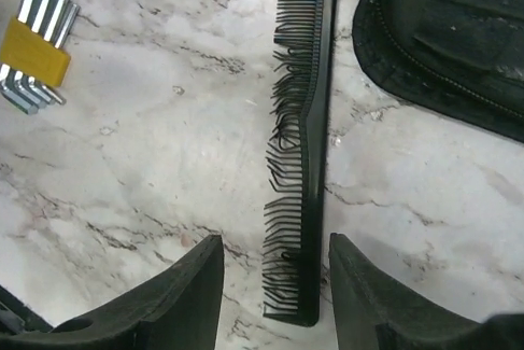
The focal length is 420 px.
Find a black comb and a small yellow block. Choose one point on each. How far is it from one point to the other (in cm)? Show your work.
Black comb: pixel (307, 2), depth ≈ 16.3 cm
Small yellow block: pixel (27, 53), depth ≈ 19.8 cm
Offset in the image plane ≈ 13.1 cm
Depth offset = 19.8 - 16.3 = 3.5 cm
Distance = √(offset in the image plane² + depth offset²) = √(13.1² + 3.5²) = 13.6 cm
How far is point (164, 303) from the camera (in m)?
0.086
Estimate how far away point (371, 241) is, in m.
0.170
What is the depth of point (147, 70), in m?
0.189
